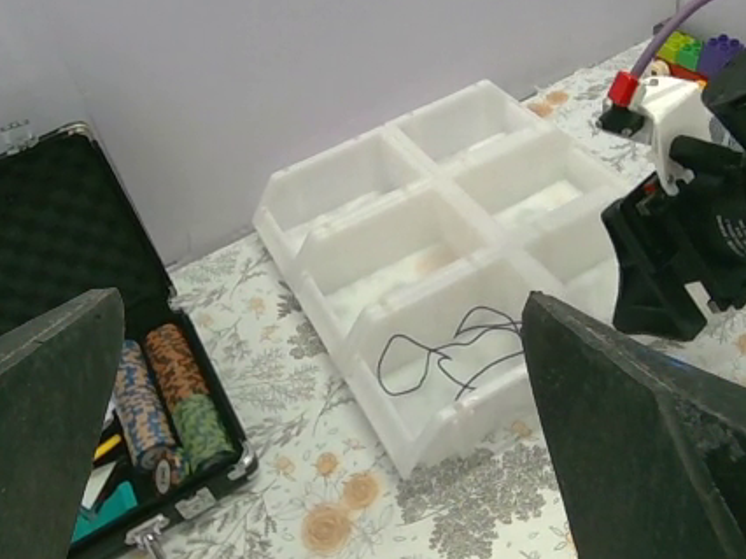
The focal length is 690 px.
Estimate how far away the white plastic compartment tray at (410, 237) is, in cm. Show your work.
Physical size ≈ 34.2 cm
Edges: (325, 341), (617, 174)
Apparent size = √((617 - 325)² + (341 - 174)²) = 336 px
Distance = focal length × physical size / apparent size = 690 × 34.2 / 336 = 70.2 cm
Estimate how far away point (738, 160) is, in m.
0.401
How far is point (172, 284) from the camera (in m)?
0.717
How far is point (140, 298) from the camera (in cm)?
71.1
